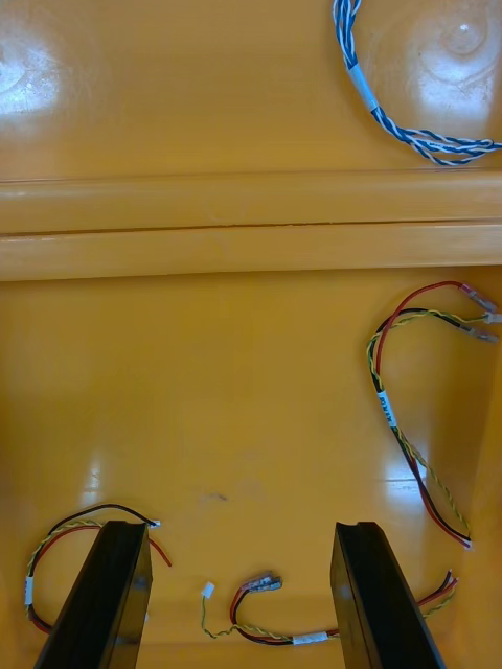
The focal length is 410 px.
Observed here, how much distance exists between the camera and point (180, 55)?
0.175 meters

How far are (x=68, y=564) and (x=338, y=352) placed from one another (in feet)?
0.709

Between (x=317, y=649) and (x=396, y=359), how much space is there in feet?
0.706

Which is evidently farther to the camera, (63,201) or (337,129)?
(337,129)

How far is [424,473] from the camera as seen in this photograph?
0.794ft

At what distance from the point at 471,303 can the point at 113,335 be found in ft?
0.607

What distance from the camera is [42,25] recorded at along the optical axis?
0.560 ft

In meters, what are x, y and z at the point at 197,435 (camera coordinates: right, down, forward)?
(-0.025, 0.057, 0.233)

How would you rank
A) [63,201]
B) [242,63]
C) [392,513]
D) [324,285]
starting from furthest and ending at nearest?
[392,513] → [324,285] → [242,63] → [63,201]

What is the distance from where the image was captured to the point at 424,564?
0.265 metres

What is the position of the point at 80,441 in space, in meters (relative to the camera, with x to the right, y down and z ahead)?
(-0.092, 0.061, 0.233)

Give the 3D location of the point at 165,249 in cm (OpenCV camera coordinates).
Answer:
(-2.6, -2.8, 13.8)

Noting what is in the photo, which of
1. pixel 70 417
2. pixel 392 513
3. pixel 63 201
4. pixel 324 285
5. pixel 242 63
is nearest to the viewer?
pixel 63 201

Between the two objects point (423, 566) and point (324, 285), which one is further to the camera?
point (423, 566)

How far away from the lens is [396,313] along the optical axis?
0.687ft

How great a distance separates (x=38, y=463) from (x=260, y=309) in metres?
0.156

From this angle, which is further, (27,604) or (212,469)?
(27,604)

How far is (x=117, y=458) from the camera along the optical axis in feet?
0.776

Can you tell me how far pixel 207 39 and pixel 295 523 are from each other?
0.259m

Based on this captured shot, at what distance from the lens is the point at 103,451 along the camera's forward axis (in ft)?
0.770

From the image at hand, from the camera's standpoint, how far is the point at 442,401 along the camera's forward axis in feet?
0.750

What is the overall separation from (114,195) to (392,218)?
0.302 feet

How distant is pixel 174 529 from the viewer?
25.2cm
